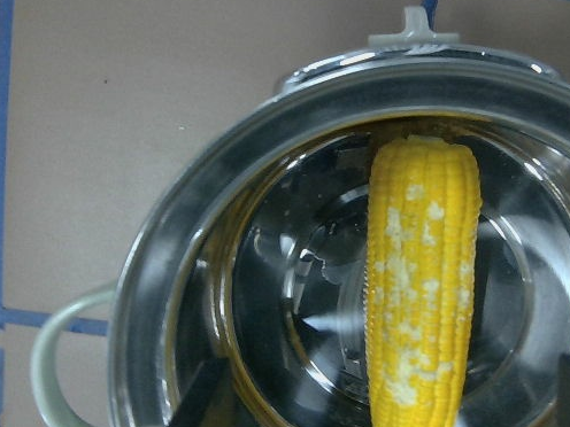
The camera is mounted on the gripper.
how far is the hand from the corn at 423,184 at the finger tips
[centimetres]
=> About 8.5 centimetres.
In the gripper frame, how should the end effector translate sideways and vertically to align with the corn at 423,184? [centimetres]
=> 1.8 centimetres right / 4.7 centimetres up.
